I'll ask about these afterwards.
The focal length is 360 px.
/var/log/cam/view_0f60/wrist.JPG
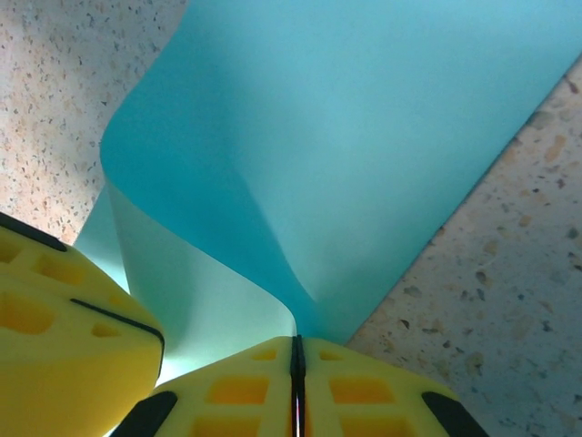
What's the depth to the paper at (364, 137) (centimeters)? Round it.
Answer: about 8 cm
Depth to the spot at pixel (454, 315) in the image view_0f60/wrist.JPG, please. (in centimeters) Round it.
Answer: about 8 cm
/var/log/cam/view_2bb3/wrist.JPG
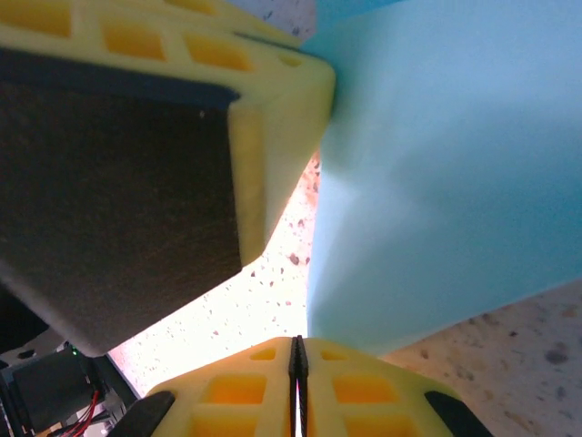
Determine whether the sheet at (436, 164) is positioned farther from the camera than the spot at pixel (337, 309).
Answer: no
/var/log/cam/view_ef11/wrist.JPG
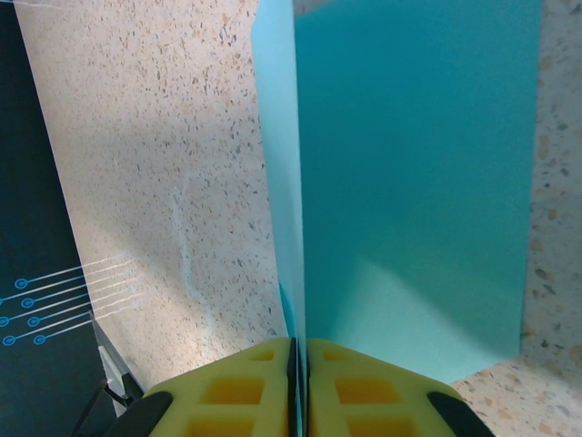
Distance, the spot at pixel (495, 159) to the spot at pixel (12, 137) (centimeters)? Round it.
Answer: about 68 cm
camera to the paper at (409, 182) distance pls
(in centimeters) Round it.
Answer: about 9 cm
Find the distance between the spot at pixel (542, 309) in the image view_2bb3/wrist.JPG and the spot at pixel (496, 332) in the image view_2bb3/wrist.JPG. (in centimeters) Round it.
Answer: about 1 cm
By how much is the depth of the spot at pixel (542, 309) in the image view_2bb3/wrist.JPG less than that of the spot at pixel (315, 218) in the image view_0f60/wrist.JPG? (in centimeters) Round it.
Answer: 3 cm
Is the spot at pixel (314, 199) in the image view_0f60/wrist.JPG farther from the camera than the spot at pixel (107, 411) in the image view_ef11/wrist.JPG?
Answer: no
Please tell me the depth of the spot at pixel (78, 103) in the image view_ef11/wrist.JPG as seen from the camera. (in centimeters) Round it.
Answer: about 36 cm
